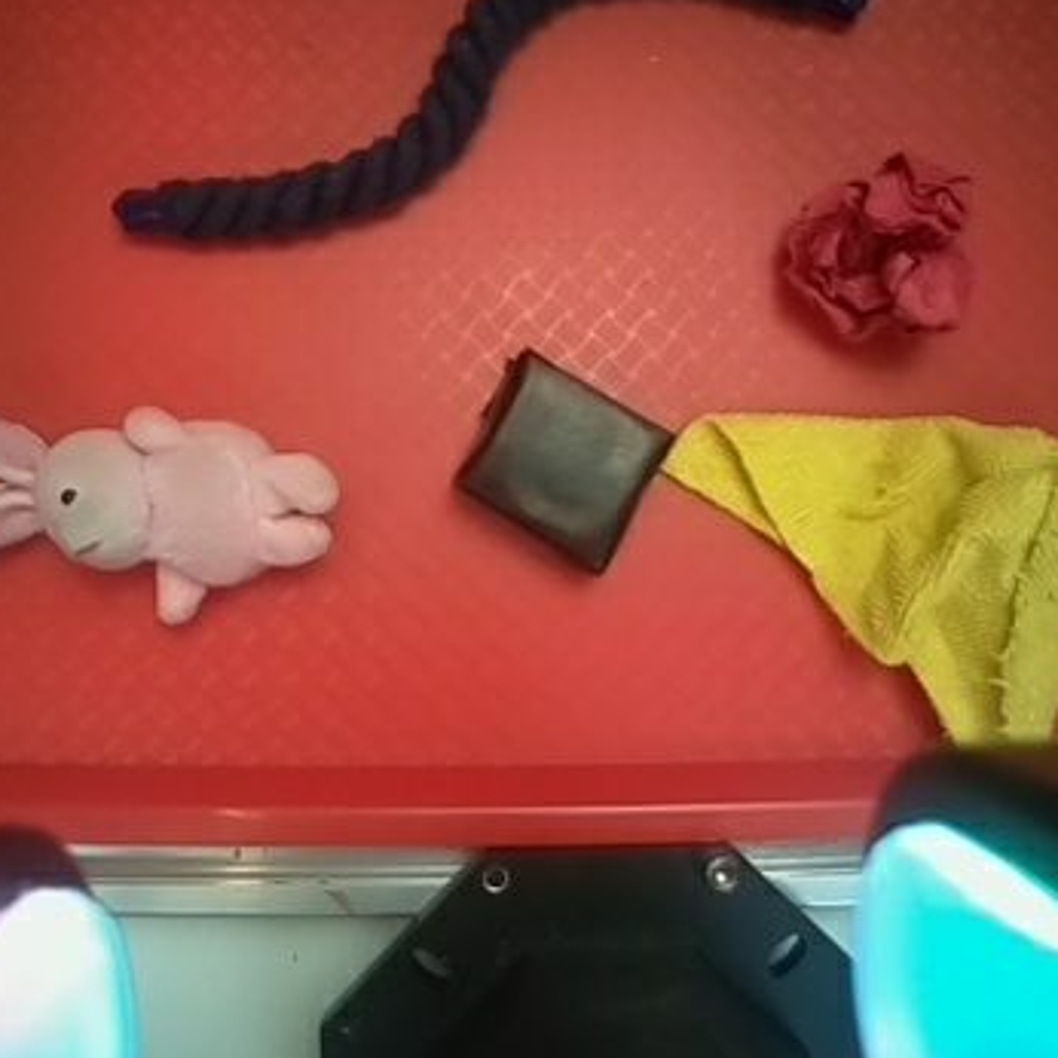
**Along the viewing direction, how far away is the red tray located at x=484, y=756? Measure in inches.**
10.4 inches

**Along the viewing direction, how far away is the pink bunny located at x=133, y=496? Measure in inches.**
9.5 inches

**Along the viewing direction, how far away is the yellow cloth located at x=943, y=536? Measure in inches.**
10.3 inches

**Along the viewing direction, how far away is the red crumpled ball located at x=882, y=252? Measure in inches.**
9.9 inches

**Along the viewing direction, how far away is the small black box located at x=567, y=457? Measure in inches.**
9.8 inches

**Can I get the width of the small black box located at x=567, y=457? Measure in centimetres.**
4.3 centimetres

